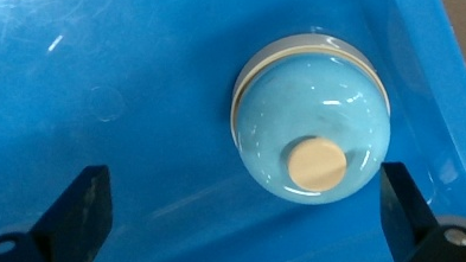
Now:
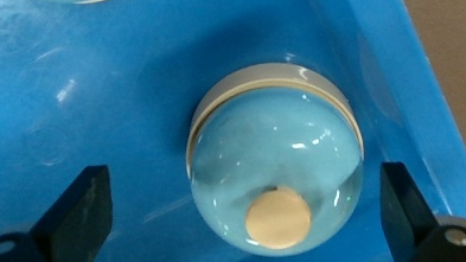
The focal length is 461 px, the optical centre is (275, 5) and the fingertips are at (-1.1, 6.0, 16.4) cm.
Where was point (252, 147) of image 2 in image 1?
[292, 103]
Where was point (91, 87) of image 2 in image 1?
[148, 50]
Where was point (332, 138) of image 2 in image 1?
[364, 100]
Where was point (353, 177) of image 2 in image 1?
[382, 134]
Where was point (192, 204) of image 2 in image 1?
[235, 159]
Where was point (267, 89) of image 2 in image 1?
[305, 55]
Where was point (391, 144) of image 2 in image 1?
[415, 112]
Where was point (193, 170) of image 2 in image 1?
[237, 125]
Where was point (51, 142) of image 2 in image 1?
[109, 100]
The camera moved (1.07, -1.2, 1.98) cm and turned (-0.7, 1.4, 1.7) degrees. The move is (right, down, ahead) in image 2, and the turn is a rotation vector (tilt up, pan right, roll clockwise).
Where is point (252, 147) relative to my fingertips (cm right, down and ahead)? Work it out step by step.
In image 1: (292, 103)
Lens distortion: small
With the camera's turn undone = (292, 103) rotated by (0.7, -1.4, -1.7) degrees = (284, 97)
Parallax in y = 97 - 147 = -50 px
Pixels from centre = 97 - 5 = 92 px
Depth = (focal length * move down - pixels from centre * move ahead) / parallax = (461 * (-1.2) - 92 * 1.98) / (-50) = (-553.2 - 182.16) / (-50) = -735.36 / (-50) = 14.7 cm
Right of the camera = (x - centre x) * depth / focal length = (252 - 275) * 14.7 / 461 = -0.7 cm
Down from the camera = (y - centre y) * depth / focal length = (147 - 5) * 14.7 / 461 = 4.5 cm
Offset = (right, down, depth) - fingertips = (-0.7, 4.5, 14.7) - (-1.1, 6.0, 16.4) = (0.4, -1.5, -1.7) cm
If I closed now, would that point be between the fingertips? maybe
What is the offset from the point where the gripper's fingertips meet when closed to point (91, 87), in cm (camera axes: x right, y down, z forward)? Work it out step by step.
In image 1: (148, 50)
Lens distortion: small
With the camera's turn undone = (148, 50) rotated by (0.7, -1.4, -1.7) degrees = (137, 49)
Parallax in x = 137 - 91 = 46 px
Pixels from centre = 137 - 275 = -138 px
Depth = (focal length * move right - pixels from centre * move ahead) / parallax = (461 * 1.07 - (-138) * 1.98) / 46 = (493.27 - (-273.24)) / 46 = 766.51 / 46 = 16.7 cm
Right of the camera = (x - centre x) * depth / focal length = (91 - 275) * 16.7 / 461 = -6.7 cm
Down from the camera = (y - centre y) * depth / focal length = (87 - 5) * 16.7 / 461 = 3.0 cm
Offset = (right, down, depth) - fingertips = (-6.7, 3.0, 16.7) - (-1.1, 6.0, 16.4) = (-5.6, -3.0, 0.3) cm
If I closed now, would that point be between the fingertips? no
